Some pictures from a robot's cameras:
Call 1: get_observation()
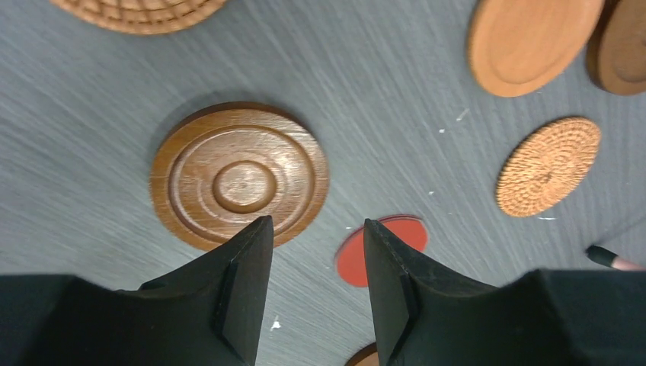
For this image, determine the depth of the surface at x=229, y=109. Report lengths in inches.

7.0

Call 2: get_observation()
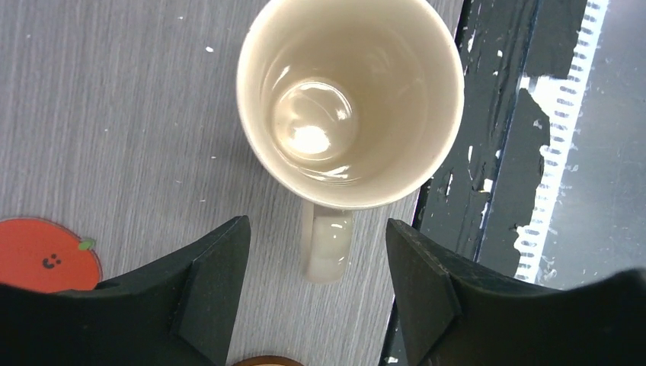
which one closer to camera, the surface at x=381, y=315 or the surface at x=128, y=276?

surface at x=128, y=276

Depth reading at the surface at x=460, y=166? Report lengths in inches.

11.3

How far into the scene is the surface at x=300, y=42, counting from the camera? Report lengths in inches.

6.4

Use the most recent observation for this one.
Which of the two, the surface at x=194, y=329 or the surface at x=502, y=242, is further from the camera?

surface at x=502, y=242

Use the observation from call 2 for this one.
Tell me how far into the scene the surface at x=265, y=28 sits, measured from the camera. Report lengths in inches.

4.8

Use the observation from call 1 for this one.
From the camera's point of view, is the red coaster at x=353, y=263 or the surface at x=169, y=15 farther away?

red coaster at x=353, y=263

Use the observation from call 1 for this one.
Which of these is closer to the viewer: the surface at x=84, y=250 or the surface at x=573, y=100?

surface at x=84, y=250

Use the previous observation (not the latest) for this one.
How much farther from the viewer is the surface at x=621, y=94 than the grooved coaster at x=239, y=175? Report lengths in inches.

1.7

